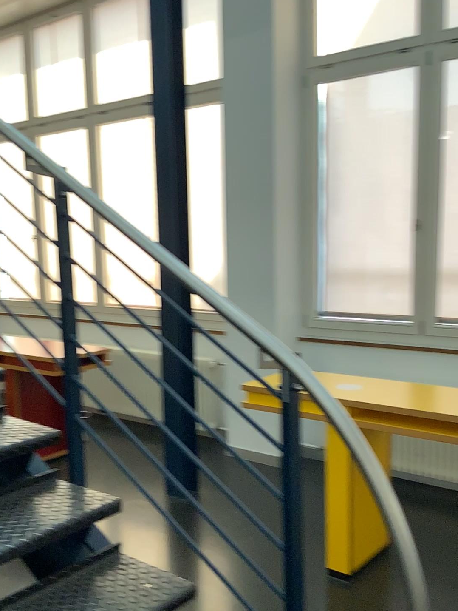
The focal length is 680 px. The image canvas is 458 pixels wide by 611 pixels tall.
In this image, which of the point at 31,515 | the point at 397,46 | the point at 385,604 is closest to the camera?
the point at 31,515

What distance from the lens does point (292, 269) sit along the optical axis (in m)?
4.87

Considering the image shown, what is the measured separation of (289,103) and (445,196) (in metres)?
1.23

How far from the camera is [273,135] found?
4.62m

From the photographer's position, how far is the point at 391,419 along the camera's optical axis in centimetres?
309

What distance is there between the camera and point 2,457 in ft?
7.23

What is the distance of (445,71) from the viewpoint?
4303 millimetres

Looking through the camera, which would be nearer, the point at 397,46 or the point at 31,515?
the point at 31,515

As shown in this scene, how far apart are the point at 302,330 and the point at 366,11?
2.18 meters

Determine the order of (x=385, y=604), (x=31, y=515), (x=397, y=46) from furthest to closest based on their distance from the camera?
(x=397, y=46)
(x=385, y=604)
(x=31, y=515)

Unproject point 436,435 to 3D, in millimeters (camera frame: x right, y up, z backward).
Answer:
(912, -572, -2995)

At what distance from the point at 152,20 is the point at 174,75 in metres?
0.33

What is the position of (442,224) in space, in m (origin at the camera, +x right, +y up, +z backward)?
(1.37, 0.51, -4.41)

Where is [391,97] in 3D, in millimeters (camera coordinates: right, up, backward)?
(1068, 1367, -4563)

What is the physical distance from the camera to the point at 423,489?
431cm

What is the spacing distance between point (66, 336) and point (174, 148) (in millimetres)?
2169

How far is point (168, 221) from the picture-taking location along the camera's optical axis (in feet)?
13.5

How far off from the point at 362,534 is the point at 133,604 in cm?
186

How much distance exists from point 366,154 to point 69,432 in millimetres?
3231

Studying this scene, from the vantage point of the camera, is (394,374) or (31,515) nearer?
(31,515)

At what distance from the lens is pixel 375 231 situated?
475 centimetres

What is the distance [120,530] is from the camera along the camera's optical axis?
3.73 m
